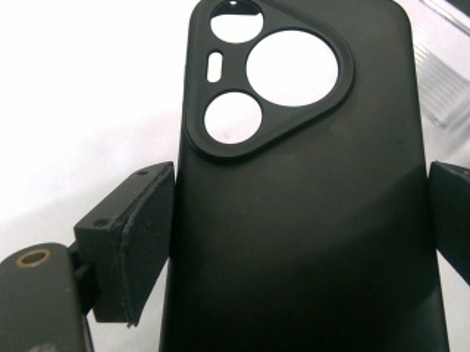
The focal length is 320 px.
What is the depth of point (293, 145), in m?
0.095
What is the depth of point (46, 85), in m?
0.204
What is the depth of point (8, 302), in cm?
5.0
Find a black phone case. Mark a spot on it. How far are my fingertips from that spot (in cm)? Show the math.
Where the fingertips would meet: at (295, 181), depth ≈ 11.2 cm
Black phone case: at (303, 269), depth ≈ 8.6 cm
Forward = object depth - fingertip depth = 8.6 - 11.2 = -2.6 cm
Right of the fingertips ≈ 0.0 cm
Down from the fingertips ≈ 2.3 cm
Total distance = √(forward² + right² + down²) = √((-2.6)² + 0.0² + 2.3²) = 3.5 cm
